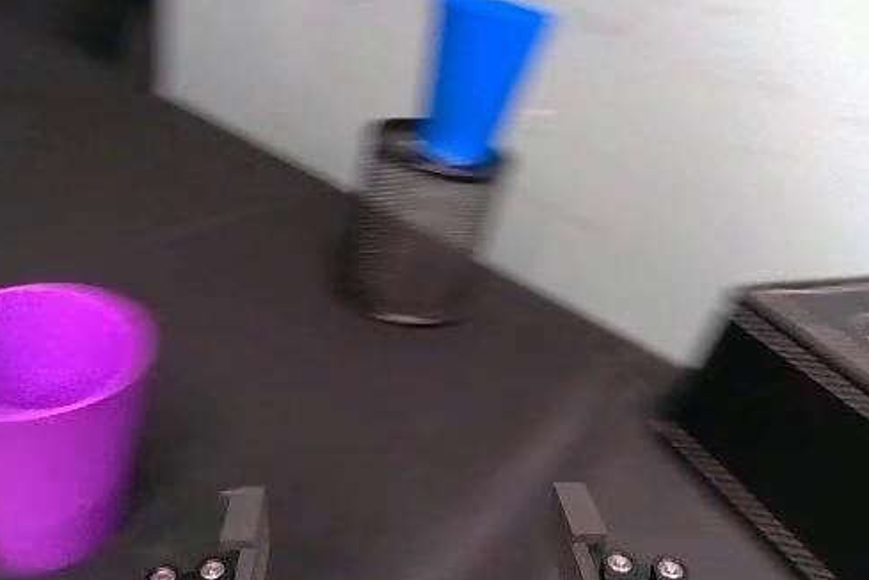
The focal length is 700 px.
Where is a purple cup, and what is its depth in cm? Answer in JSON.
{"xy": [31, 418], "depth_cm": 17.5}
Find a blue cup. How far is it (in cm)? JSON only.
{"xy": [484, 72], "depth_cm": 36.1}
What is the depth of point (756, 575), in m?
0.295
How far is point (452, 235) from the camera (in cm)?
38.2
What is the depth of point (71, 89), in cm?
62.7
